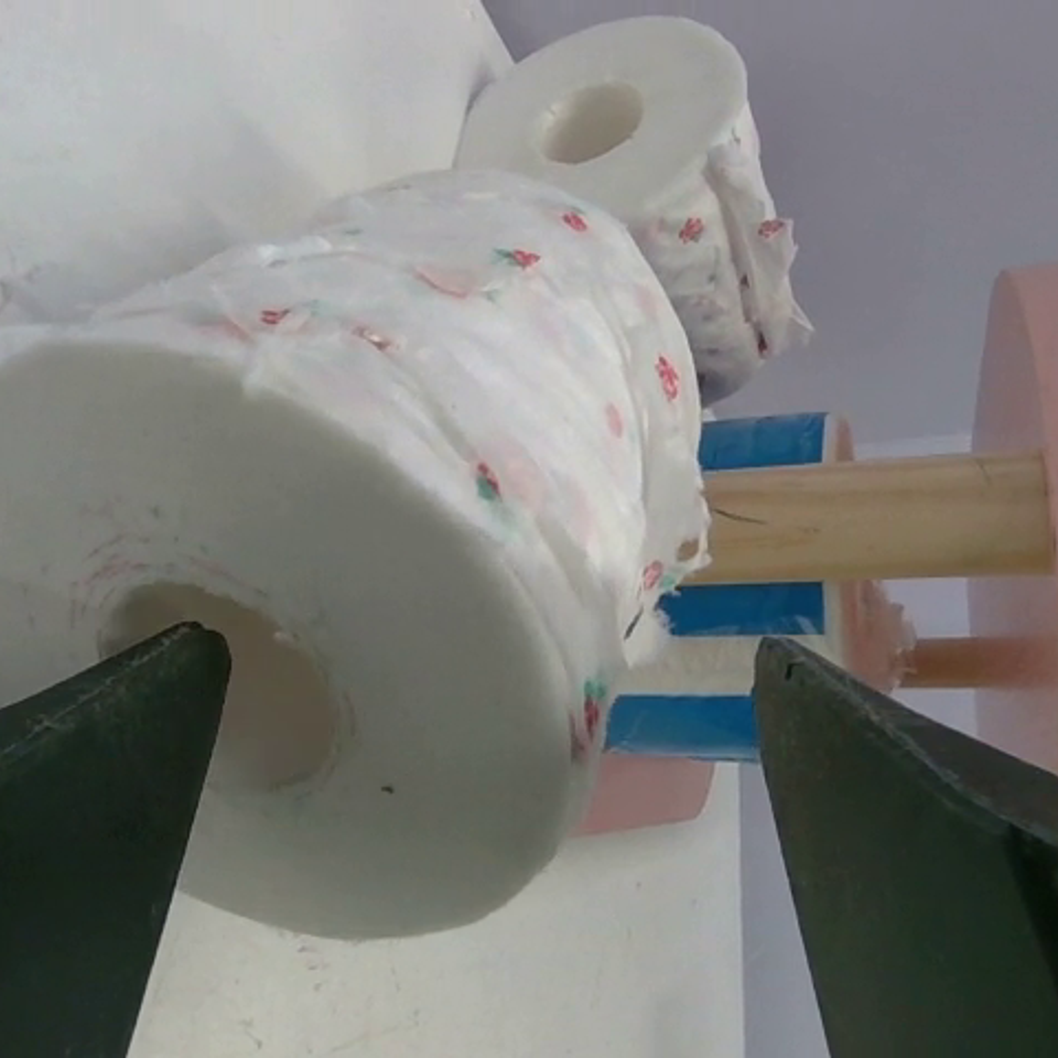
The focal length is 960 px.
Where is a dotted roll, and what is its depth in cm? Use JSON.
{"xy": [318, 463], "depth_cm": 11.1}
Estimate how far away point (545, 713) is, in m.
0.123
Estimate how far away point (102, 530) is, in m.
0.127
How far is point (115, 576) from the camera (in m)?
0.131
